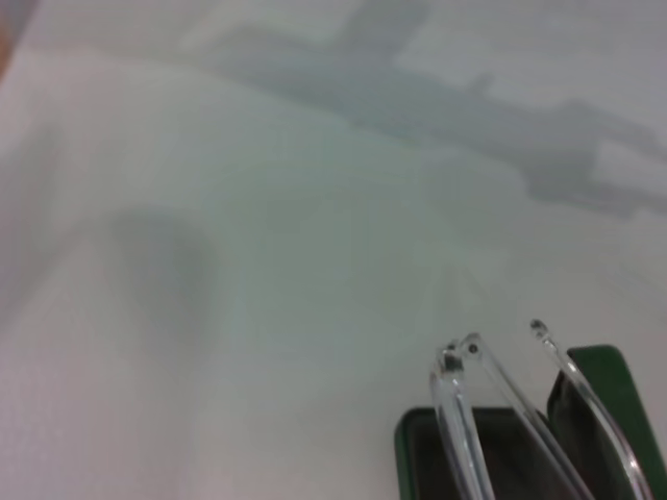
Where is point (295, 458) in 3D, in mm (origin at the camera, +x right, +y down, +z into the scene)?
(-18, 81, 247)

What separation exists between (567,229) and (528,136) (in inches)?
2.78

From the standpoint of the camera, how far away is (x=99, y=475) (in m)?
0.235

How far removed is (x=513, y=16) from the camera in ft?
1.494

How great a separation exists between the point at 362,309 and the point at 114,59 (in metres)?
0.226

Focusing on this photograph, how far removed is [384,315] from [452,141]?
5.08 inches

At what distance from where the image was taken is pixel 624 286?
0.313 m

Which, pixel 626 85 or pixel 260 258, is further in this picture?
pixel 626 85

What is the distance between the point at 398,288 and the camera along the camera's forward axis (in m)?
0.300

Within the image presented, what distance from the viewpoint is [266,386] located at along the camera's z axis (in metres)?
0.263

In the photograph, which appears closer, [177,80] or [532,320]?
[532,320]

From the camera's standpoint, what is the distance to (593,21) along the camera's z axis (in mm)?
461

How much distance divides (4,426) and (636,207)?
1.052 feet

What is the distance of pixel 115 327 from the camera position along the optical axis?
10.72 inches

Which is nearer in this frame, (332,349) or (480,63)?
(332,349)

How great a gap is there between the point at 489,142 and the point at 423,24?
0.393ft

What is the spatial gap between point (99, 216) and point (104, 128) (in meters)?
0.064

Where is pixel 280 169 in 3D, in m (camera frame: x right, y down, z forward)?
(-0.032, -0.044, 0.340)

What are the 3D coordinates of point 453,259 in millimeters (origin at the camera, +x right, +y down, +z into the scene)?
(56, 4, 314)

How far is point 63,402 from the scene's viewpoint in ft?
0.822

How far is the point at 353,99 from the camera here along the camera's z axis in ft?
1.253
